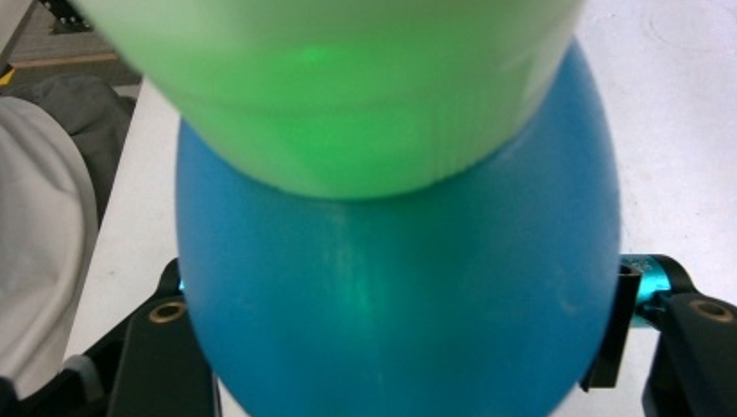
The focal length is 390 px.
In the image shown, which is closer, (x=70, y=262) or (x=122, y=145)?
(x=70, y=262)

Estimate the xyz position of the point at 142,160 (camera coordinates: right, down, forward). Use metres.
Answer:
(-0.152, -0.032, 0.260)

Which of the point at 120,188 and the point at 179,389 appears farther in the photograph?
the point at 120,188

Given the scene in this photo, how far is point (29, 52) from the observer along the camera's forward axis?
1353mm

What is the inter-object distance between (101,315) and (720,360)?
0.261 meters

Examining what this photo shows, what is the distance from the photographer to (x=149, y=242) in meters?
0.233

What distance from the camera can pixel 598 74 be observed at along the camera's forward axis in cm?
24.1

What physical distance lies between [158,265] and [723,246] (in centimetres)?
29.9

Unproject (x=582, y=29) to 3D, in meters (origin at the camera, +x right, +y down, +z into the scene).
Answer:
(0.143, -0.120, 0.257)

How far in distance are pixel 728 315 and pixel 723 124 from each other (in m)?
0.203

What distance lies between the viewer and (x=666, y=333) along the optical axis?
2.95 inches

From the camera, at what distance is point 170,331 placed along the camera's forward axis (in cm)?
7.2

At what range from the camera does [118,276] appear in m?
0.226

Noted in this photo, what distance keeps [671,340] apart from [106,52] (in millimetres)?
1628

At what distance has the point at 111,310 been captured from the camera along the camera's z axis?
218mm

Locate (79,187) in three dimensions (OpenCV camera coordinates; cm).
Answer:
(-21.6, -1.6, 29.0)

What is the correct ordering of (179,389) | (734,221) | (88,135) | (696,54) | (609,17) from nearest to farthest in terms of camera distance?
(179,389), (734,221), (696,54), (609,17), (88,135)

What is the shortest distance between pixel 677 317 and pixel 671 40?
25.1cm

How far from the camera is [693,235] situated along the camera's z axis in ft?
0.633

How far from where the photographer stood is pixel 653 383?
0.078 m

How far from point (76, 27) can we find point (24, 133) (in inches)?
57.58

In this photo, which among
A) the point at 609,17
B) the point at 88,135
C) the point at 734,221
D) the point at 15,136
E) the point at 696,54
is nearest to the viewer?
the point at 734,221

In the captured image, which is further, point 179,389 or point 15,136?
point 15,136
